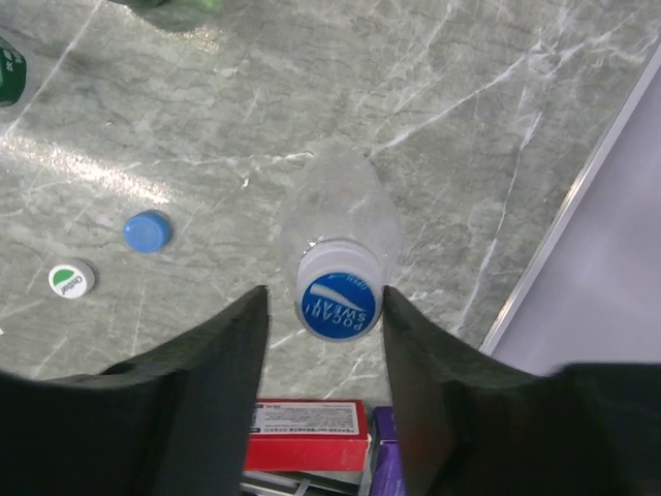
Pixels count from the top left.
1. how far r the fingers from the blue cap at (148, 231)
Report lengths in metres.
The gap is 0.232 metres.
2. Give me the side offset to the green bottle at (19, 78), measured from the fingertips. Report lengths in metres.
About 0.202 metres to the left.
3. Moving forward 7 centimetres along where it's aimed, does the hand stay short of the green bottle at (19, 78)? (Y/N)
Y
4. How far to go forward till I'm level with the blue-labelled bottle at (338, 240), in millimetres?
That'd be 12 millimetres.
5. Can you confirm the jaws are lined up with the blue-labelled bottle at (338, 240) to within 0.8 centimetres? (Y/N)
N
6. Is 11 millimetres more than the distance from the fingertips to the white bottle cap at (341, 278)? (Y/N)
N
